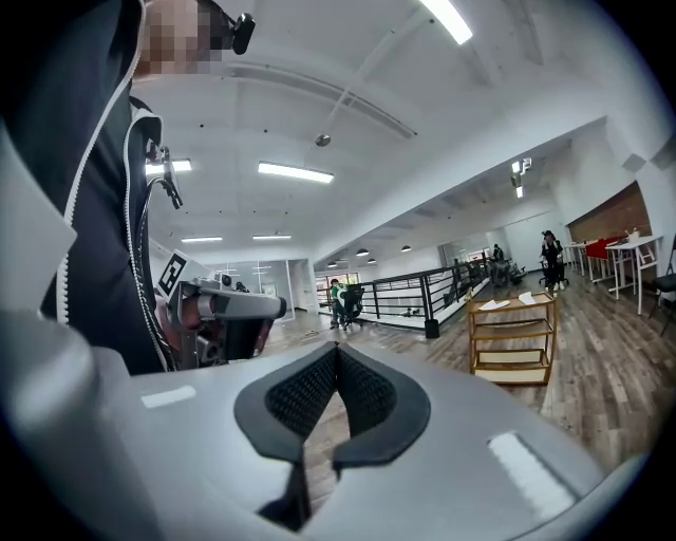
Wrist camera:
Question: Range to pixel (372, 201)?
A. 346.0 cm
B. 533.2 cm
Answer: A. 346.0 cm

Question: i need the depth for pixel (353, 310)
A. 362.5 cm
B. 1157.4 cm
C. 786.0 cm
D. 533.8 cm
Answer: A. 362.5 cm

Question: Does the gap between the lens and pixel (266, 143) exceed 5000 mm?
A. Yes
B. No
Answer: B. No

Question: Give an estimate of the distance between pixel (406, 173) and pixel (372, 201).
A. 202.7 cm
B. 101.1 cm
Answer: B. 101.1 cm

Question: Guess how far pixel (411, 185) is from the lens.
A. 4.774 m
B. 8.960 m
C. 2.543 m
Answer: C. 2.543 m

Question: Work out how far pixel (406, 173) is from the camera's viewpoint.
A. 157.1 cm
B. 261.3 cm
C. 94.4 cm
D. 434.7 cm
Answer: B. 261.3 cm

